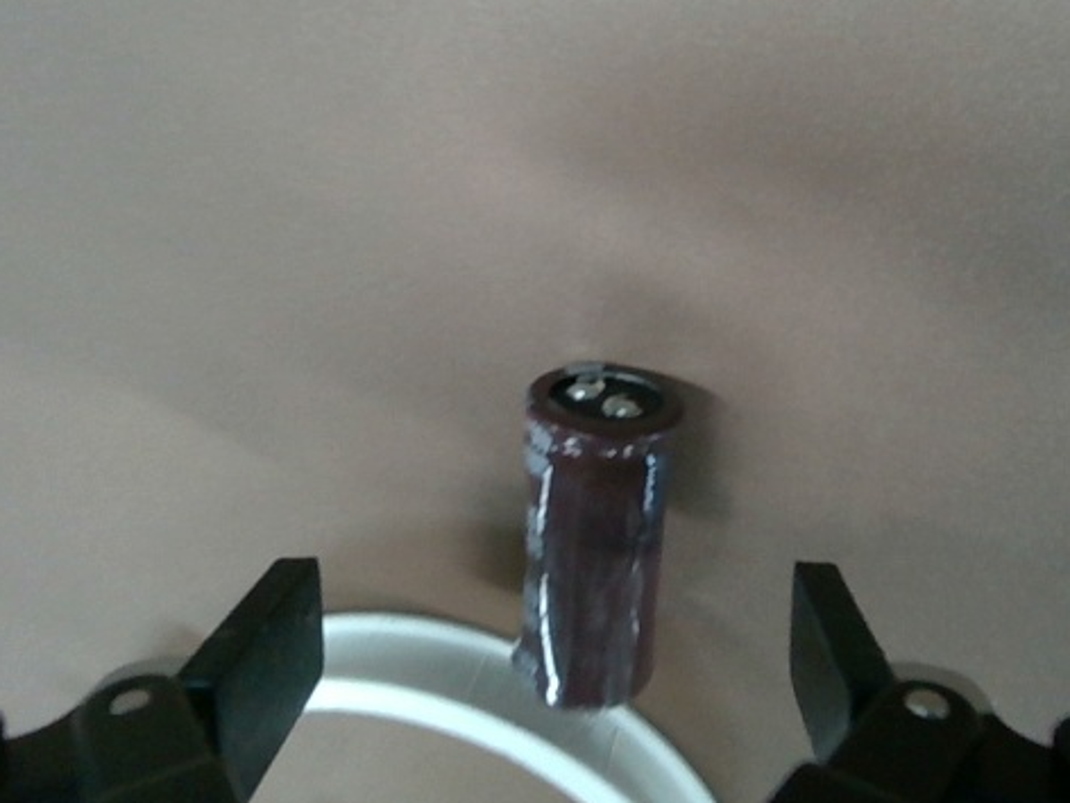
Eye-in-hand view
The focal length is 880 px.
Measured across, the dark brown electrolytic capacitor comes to 0.025 meters.
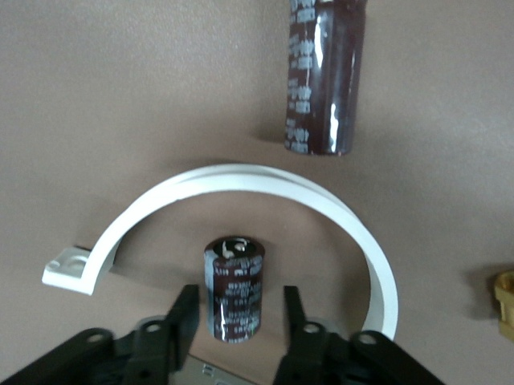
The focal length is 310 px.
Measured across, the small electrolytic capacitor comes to 0.027 meters.
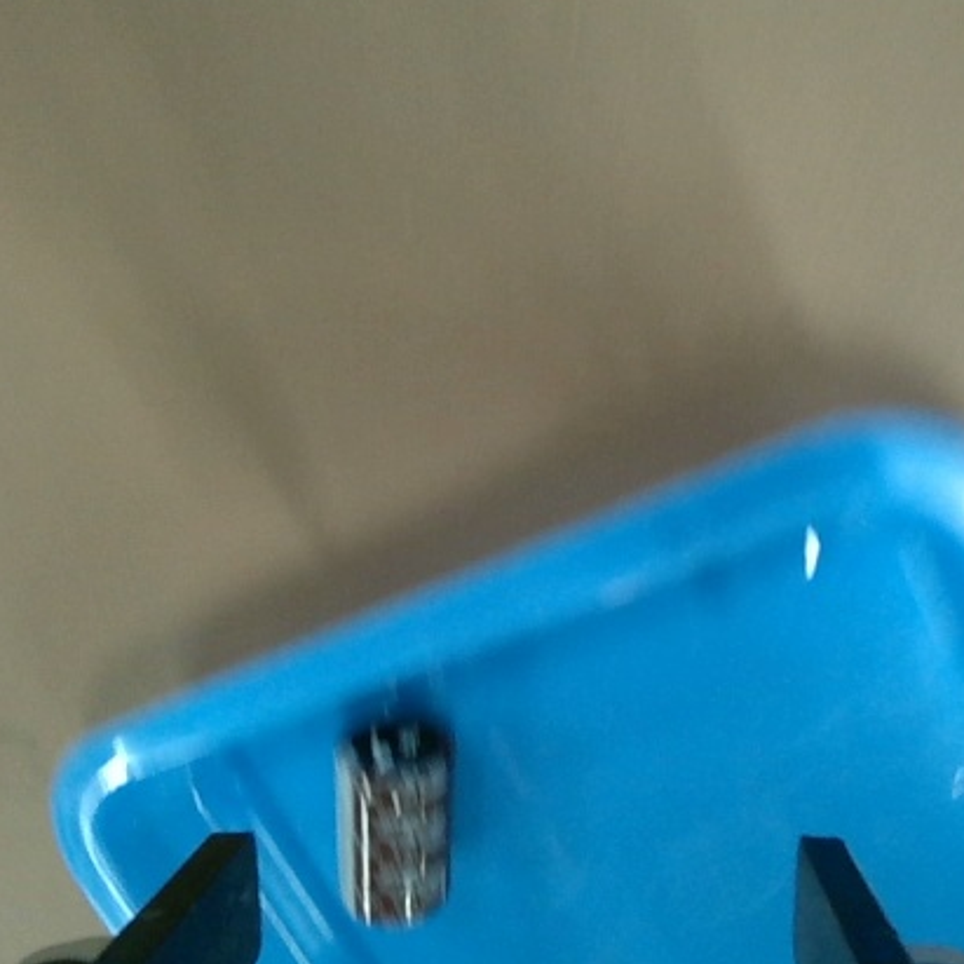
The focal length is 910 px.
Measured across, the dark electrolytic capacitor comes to 0.030 meters.
